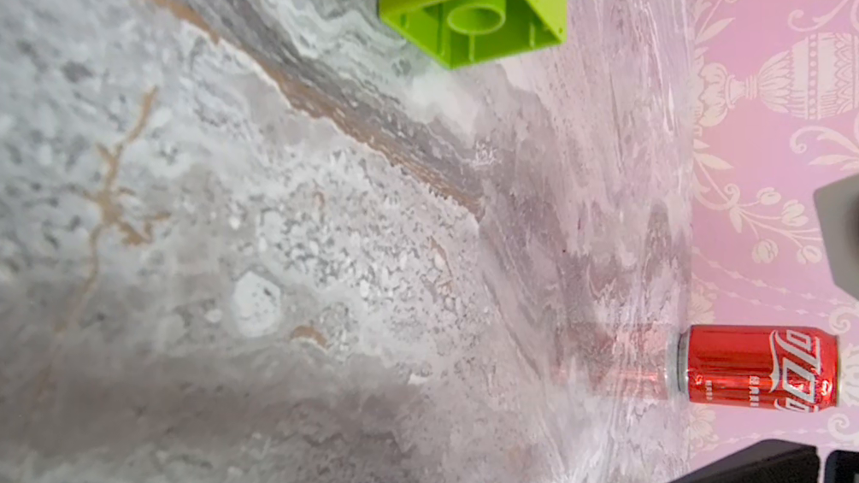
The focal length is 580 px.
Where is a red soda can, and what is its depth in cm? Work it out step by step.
Location: (772, 368)
Opposite edges: (757, 407), (759, 327)
Size in the image = √((759 − 757)² + (407 − 327)²) = 80 px
Real size ≈ 6.2 cm
Depth = focal length × real size / size in the image = 580 × 6.2 / 80 = 45.0 cm
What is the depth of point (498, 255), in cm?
18.1
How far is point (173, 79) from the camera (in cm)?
8.3
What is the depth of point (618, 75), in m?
0.309
